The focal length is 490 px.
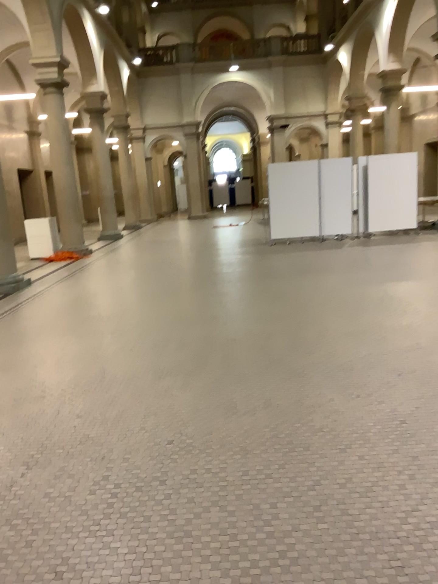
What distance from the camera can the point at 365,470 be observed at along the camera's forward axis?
2486 millimetres

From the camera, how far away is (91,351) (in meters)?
4.64

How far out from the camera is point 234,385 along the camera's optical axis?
3.64m

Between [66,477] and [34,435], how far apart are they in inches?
24.0

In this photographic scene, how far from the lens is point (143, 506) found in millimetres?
2324

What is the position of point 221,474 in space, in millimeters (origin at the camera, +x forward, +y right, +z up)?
(2537, 17, -986)

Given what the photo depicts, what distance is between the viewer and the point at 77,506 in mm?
2361

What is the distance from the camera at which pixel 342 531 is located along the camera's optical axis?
6.79ft

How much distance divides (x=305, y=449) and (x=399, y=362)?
150cm

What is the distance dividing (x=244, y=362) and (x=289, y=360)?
381 mm

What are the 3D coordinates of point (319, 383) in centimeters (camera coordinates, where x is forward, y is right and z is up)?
(357, 75, -72)

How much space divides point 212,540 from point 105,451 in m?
0.99

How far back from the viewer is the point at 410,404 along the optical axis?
3.15 m

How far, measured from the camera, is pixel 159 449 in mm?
2818

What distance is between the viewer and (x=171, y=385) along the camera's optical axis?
3.71 metres

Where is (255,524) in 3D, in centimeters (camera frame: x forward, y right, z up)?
(215, 17, -106)

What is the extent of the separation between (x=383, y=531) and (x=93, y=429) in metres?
1.84
